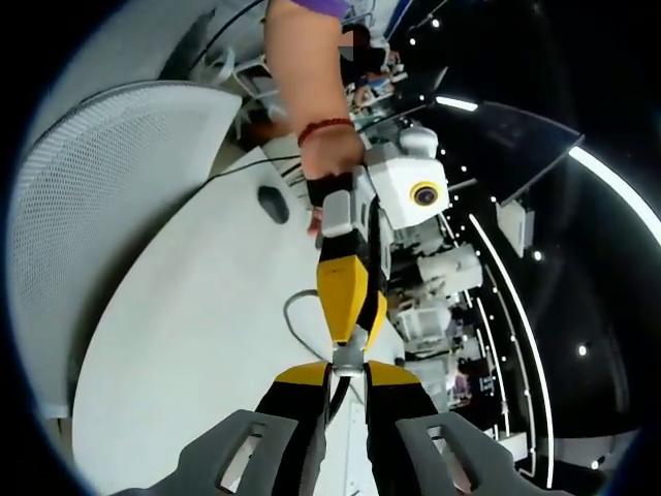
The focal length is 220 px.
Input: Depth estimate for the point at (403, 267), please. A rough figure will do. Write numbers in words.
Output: three hundred sixty-two centimetres
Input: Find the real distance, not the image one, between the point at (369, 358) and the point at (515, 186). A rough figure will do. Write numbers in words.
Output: sixty-eight centimetres
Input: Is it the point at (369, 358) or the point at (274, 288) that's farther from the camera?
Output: the point at (369, 358)
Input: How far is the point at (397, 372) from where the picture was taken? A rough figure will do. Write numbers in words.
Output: nine centimetres
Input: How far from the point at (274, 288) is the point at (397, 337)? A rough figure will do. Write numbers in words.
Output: eighty-eight centimetres
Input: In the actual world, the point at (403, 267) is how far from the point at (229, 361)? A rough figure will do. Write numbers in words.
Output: three hundred fifty-seven centimetres
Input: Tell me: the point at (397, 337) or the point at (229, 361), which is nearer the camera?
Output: the point at (229, 361)
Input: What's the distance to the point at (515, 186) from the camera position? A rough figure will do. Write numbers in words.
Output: thirty-nine centimetres
